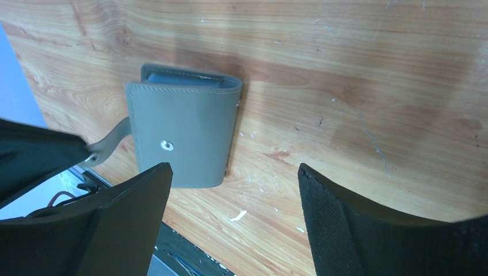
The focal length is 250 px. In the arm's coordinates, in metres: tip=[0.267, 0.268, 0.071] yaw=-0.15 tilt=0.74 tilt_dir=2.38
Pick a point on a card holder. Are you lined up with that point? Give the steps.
Card holder: pixel (182, 100)
Where the gripper would land if lowered straight down: (276, 137)
Error right in the picture: about -0.050 m
Error up in the picture: about 0.030 m
Picture right, in the arm's axes = (cos(yaw), sin(yaw)) = (cos(-0.15), sin(-0.15)) = (0.989, -0.149)
Picture up, in the arm's axes = (-sin(yaw), cos(yaw)) = (0.149, 0.989)
Move = error right * picture right + error up * picture up = -0.050 * (0.989, -0.149) + 0.030 * (0.149, 0.989) = (-0.045, 0.037) m
Target = tip + move = (0.267, 0.268) + (-0.045, 0.037) = (0.222, 0.305) m
Length of the move = sqrt((-0.045)^2 + 0.037^2) = 0.058 m
Lined up (within 0.02 m)? 0.058 >= 0.02, so no
